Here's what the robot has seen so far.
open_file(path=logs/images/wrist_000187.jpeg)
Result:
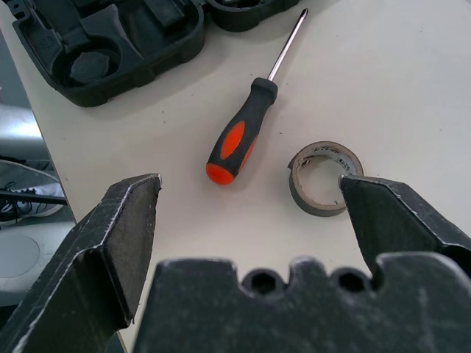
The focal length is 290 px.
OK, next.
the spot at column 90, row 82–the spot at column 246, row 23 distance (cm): 14.0
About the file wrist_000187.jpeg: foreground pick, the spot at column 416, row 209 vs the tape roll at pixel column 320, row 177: spot at column 416, row 209
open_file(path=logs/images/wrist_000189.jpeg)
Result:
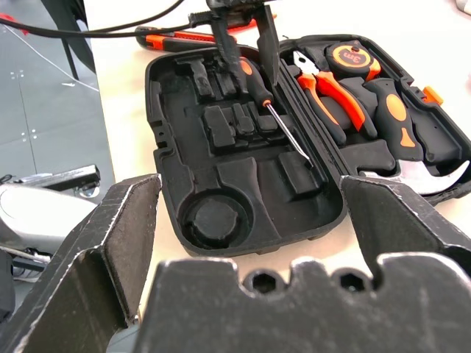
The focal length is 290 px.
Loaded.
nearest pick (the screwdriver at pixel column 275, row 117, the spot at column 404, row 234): spot at column 404, row 234
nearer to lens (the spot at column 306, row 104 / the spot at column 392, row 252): spot at column 392, row 252
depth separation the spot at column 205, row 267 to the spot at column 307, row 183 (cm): 20.0
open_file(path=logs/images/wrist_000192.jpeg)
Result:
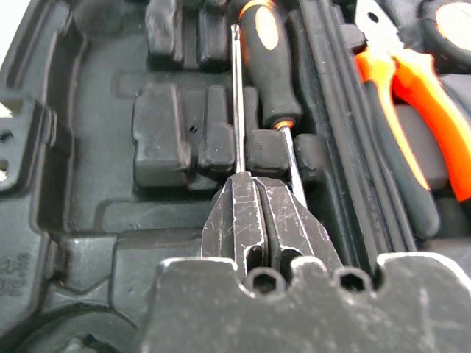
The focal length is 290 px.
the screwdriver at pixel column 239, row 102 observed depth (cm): 13.5
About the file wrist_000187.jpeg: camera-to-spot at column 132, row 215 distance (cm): 7.3
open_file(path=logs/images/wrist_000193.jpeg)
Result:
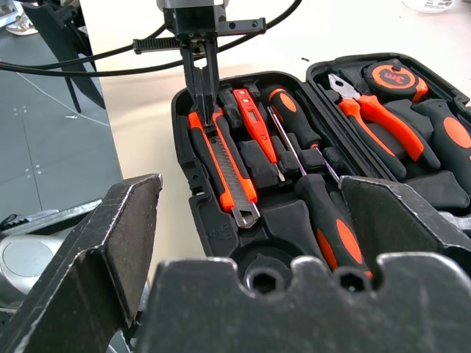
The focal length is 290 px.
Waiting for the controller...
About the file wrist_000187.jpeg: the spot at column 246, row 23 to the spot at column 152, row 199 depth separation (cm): 15.9
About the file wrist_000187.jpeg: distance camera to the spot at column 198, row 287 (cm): 5.0
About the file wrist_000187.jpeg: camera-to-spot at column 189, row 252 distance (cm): 19.9
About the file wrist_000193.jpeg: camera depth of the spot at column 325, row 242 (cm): 20.1
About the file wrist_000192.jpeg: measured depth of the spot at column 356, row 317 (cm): 4.2
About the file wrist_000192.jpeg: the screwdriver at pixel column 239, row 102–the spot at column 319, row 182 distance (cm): 5.1
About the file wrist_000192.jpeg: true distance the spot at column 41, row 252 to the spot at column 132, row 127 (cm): 5.6
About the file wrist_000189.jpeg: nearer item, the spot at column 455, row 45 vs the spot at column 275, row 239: spot at column 275, row 239
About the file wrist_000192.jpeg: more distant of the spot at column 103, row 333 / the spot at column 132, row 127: spot at column 132, row 127
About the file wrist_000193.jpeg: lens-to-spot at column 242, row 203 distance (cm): 21.8
